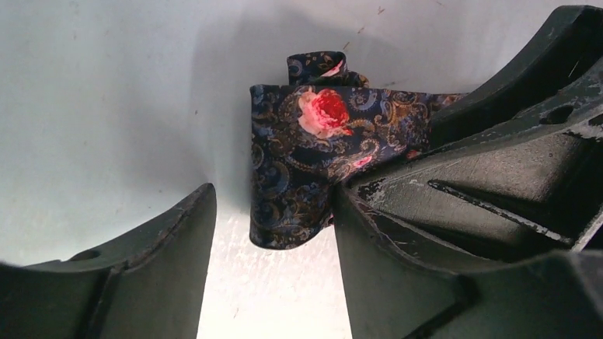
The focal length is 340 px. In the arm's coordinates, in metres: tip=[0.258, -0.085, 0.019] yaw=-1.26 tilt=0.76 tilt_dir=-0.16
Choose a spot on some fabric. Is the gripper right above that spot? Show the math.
Fabric: at (334, 127)
Spot straight below the gripper: (270, 192)
Offset right in the picture ~ 0.015 m
Offset up in the picture ~ 0.032 m
Picture right, in the arm's axes = (cos(yaw), sin(yaw)) = (cos(-1.26), sin(-1.26)) = (0.306, -0.952)
Picture up, in the arm's axes = (-sin(yaw), cos(yaw)) = (0.952, 0.306)
Move = offset right * picture right + offset up * picture up = 0.015 * (0.306, -0.952) + 0.032 * (0.952, 0.306) = (0.035, -0.004) m
Target = tip + move = (0.258, -0.085) + (0.035, -0.004) = (0.293, -0.089) m
Distance to move = sqrt(0.035**2 + (-0.004)**2) = 0.035 m
Lined up (within 0.02 m)? 0.035 >= 0.02, so no
